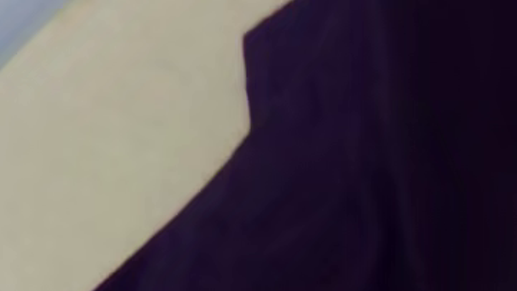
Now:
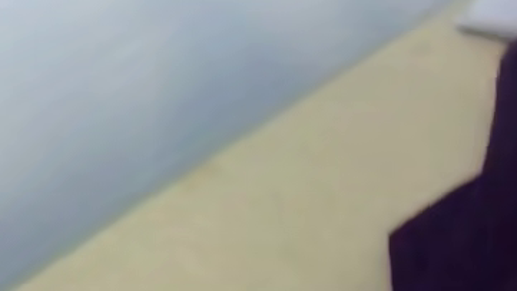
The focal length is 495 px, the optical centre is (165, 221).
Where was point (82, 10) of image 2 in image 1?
out of view
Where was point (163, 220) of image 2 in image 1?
[43, 59]
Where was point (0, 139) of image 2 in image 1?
out of view
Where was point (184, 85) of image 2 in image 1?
out of view
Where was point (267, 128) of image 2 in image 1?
out of view
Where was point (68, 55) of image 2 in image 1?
out of view
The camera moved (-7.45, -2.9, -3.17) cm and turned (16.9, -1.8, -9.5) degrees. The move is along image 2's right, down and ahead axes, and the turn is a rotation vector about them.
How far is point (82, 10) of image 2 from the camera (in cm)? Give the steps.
Same point in image 1: out of view, so can't triangulate
Depth ≈ 48.4 cm
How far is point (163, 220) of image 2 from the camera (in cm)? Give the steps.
Same point in image 1: (43, 59)
Lens distortion: too large to triangulate
Depth ≈ 45.1 cm
